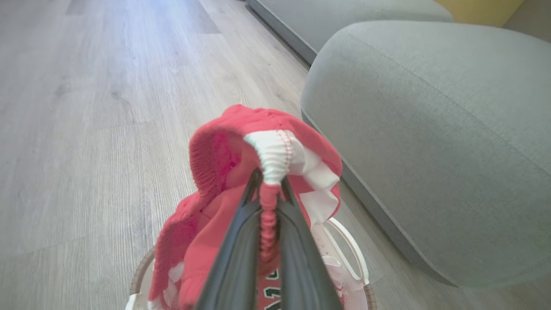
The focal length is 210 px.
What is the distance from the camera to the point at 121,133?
1.940ft

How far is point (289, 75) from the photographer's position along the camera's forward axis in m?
0.944

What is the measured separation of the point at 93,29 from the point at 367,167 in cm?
131.5

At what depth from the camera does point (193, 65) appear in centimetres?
87.8

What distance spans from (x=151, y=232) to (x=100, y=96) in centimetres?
52.4

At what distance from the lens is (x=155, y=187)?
504 millimetres

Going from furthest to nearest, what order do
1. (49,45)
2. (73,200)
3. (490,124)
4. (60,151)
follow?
(49,45)
(60,151)
(73,200)
(490,124)

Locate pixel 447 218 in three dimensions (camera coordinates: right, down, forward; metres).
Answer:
(0.276, 0.111, 0.321)

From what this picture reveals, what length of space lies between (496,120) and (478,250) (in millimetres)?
195

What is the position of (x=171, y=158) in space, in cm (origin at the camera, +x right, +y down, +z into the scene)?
(-27.3, 2.8, 56.5)

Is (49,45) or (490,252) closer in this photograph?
(490,252)

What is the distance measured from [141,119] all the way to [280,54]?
0.721 meters

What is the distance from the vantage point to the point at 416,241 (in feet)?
1.233

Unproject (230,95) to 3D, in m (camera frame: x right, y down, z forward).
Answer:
(-0.158, -0.198, 0.788)

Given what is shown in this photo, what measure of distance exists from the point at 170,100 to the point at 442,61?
2.429 ft

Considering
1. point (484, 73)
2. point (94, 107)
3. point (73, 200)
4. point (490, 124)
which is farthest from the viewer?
point (94, 107)

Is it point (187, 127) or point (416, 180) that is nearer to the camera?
point (416, 180)

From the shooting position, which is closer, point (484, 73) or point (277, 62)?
point (484, 73)

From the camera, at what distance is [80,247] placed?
0.396 metres

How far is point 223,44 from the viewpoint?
104.6 cm

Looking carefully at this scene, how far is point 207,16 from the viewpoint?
1260 millimetres

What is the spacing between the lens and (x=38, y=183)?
0.460m

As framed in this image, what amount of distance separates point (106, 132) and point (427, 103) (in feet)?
2.508
